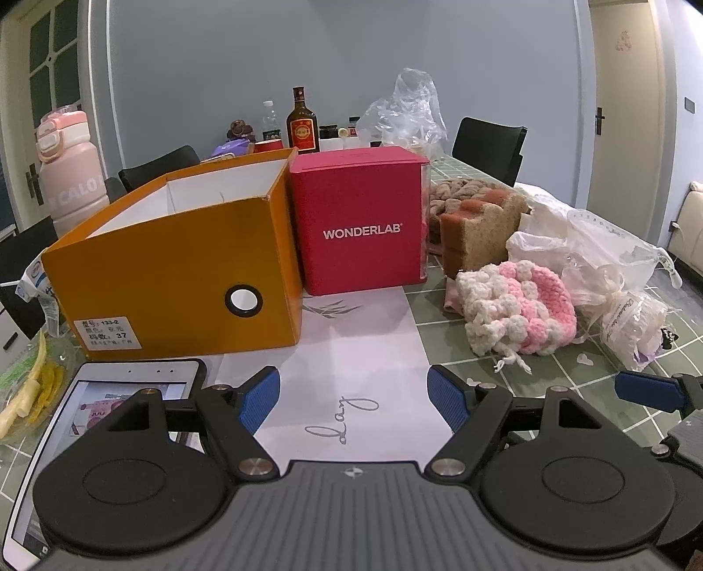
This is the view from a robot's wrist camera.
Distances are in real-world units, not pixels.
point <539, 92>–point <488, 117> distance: 30.4 cm
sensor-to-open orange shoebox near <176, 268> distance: 20.0 cm
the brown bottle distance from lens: 93.3 cm
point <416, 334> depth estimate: 25.3 cm
